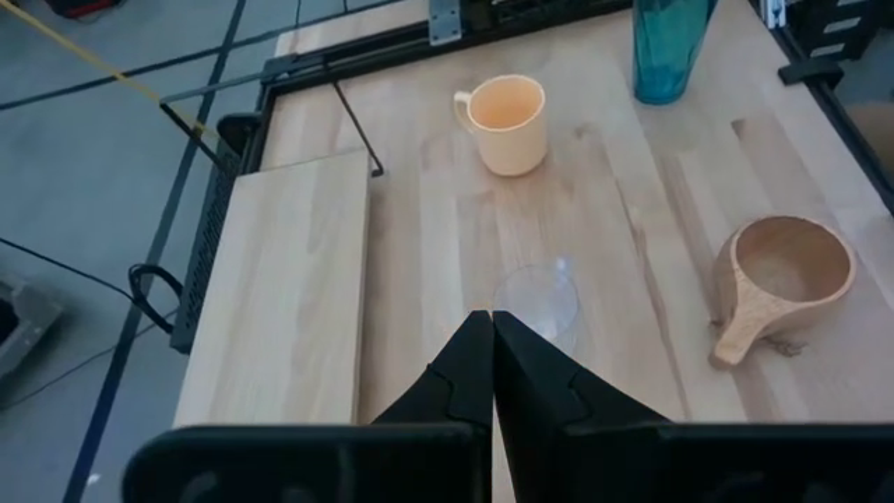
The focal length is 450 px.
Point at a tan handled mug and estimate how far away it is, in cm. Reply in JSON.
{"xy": [500, 109], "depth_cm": 53.2}
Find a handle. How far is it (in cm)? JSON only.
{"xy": [743, 329], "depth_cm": 34.6}
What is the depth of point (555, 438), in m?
0.061
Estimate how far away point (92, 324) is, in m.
1.798
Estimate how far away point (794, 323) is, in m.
0.360
